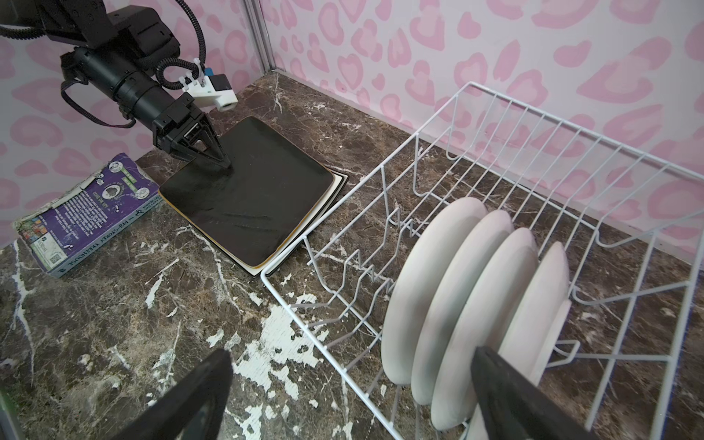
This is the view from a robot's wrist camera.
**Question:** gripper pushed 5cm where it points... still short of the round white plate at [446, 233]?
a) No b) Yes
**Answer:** b

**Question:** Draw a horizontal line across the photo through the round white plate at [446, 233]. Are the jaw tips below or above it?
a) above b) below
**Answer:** b

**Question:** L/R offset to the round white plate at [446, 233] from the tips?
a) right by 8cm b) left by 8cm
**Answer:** a

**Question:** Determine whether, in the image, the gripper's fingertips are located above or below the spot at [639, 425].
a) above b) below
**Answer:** a

